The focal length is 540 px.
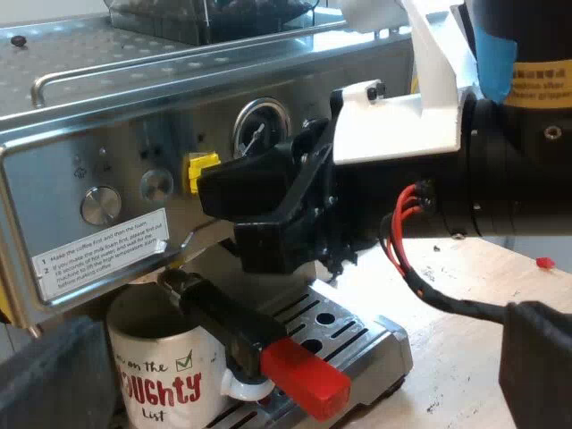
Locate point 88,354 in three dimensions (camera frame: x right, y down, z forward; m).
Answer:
(-0.041, 0.025, 0.109)

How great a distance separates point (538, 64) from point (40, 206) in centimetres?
20.7

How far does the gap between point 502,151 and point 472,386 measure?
14.44 inches

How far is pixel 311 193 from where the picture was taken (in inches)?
8.76

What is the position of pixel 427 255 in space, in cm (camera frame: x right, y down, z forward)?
(18.2, 3.7, 73.6)

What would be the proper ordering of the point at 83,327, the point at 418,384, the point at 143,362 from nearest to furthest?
the point at 83,327 → the point at 143,362 → the point at 418,384

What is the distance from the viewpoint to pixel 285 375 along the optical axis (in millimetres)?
274

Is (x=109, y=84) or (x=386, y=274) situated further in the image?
(x=386, y=274)

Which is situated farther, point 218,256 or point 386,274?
point 386,274

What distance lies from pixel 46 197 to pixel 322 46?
0.190 metres

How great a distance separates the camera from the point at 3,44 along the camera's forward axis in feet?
1.176

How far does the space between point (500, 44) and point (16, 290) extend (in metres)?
0.225

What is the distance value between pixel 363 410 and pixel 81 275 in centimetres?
32.0

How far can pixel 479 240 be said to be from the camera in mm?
770

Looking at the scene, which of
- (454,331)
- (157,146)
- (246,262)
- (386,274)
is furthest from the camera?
(386,274)

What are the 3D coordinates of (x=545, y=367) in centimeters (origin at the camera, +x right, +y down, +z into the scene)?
(4.6, 2.5, 9.9)

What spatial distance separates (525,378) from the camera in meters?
0.108

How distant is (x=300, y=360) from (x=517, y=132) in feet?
0.491

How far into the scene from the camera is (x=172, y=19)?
0.356 metres

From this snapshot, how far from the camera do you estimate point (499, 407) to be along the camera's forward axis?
1.647 feet

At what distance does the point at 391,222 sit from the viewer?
23.8 cm

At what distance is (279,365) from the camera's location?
0.907 feet

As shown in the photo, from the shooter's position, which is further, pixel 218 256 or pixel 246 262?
pixel 218 256
